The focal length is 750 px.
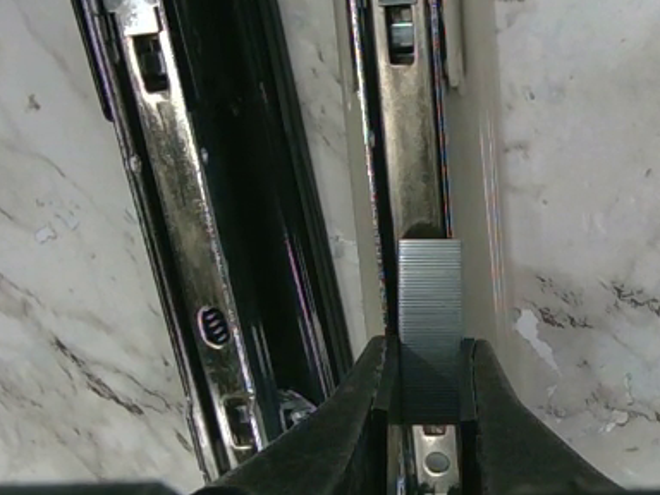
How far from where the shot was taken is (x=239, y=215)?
166mm

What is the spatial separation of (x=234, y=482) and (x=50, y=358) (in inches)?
5.96

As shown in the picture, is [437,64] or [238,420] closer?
[437,64]

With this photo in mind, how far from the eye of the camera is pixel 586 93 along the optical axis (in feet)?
0.516

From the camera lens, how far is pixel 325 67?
0.171m

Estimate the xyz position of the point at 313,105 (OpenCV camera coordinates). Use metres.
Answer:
(-0.003, -0.032, 0.175)

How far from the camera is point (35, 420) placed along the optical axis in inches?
8.95

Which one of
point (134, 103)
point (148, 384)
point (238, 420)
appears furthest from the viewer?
point (148, 384)

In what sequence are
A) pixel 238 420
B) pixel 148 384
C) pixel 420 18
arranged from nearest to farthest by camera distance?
pixel 420 18
pixel 238 420
pixel 148 384

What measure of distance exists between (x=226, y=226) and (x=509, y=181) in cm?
6.3

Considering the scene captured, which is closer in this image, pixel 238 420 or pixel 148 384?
pixel 238 420

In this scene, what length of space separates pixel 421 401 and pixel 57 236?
4.38 inches

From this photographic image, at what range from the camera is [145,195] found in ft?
0.529

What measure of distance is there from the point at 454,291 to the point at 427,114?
3.4 cm

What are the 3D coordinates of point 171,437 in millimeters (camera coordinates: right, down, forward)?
(-43, 53, 218)

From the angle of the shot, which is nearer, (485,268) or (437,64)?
(437,64)

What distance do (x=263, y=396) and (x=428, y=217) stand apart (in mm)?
59

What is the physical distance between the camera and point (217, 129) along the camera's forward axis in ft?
0.525

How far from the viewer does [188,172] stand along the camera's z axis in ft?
0.516

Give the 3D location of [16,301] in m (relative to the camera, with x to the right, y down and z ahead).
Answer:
(-0.081, 0.014, 0.214)

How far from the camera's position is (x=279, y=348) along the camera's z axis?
0.179 m

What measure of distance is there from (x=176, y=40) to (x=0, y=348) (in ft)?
0.376

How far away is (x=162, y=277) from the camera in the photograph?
165 millimetres
